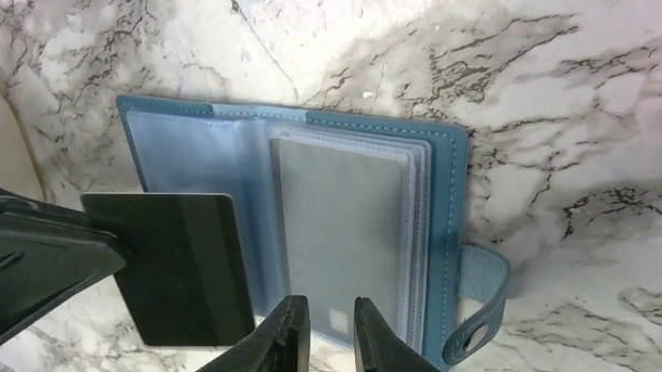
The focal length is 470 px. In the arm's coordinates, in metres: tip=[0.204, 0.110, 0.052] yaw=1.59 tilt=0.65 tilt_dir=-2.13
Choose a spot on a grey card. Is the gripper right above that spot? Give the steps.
Grey card: pixel (342, 184)
Going straight down, the gripper lands at: (380, 258)
Gap right in the image: about -0.016 m
Gap up in the image: about 0.026 m
Image right, in the arm's axes = (cos(yaw), sin(yaw)) = (cos(1.59), sin(1.59)) = (-0.019, 1.000)
Image up, in the arm's axes = (-sin(yaw), cos(yaw)) = (-1.000, -0.019)
Move = gap right * image right + gap up * image up = -0.016 * (-0.019, 1.000) + 0.026 * (-1.000, -0.019) = (-0.026, -0.016) m
Goal = tip + move = (0.204, 0.110) + (-0.026, -0.016) = (0.178, 0.094) m
Distance to move = sqrt((-0.026)^2 + (-0.016)^2) = 0.031 m
Lined up (within 0.02 m)? 0.031 >= 0.02, so no
